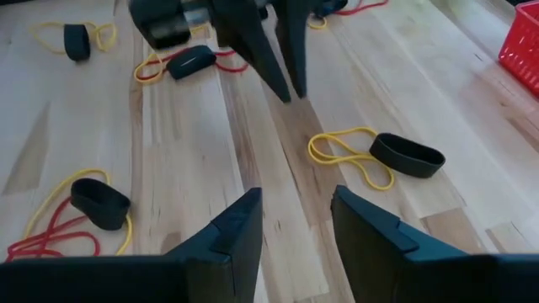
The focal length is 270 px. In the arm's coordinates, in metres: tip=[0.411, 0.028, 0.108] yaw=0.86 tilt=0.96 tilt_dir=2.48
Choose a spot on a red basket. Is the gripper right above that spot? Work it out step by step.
Red basket: pixel (519, 53)
Going straight down, the gripper lands at: (298, 262)
Offset right in the picture: about 0.238 m
Offset up in the picture: about 0.200 m
Picture right, in the arm's axes = (cos(yaw), sin(yaw)) = (cos(0.86), sin(0.86)) = (0.652, 0.758)
Picture up, in the arm's axes = (-sin(yaw), cos(yaw)) = (-0.758, 0.652)
Move = offset right * picture right + offset up * picture up = 0.238 * (0.652, 0.758) + 0.200 * (-0.758, 0.652) = (0.004, 0.311) m
Target = tip + move = (0.411, 0.028) + (0.004, 0.311) = (0.415, 0.339) m
Distance to move = sqrt(0.004^2 + 0.311^2) = 0.311 m
Lined up (within 0.02 m)? 0.311 >= 0.02, so no
